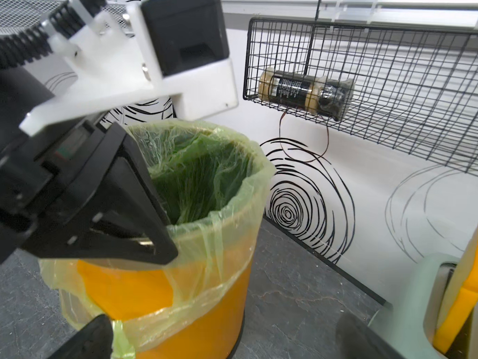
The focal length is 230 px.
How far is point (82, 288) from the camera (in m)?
0.189
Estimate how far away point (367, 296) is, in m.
0.443
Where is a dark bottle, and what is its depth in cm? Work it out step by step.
Position in the image: (304, 89)
Edges: (257, 88), (350, 101)
Apparent size = √((350 − 257)² + (101 − 88)²) = 94 px
Actual size ≈ 11.0 cm
Depth = focal length × actual size / apparent size = 230 × 11.0 / 94 = 26.9 cm
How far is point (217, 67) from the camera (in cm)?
9.7
